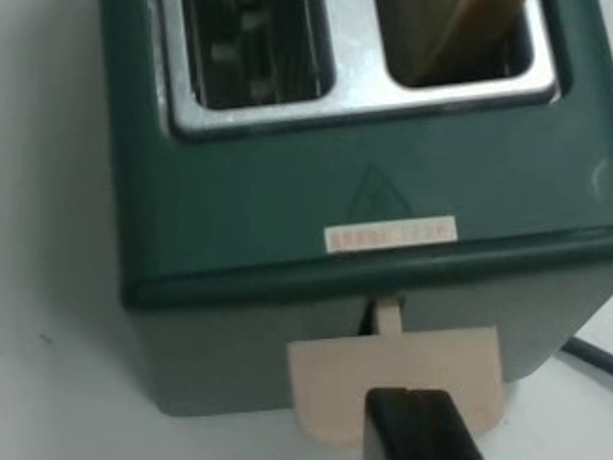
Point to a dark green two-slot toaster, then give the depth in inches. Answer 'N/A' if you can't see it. <369, 199>, 11 inches
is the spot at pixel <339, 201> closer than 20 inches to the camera Yep
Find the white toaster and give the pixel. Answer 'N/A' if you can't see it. N/A
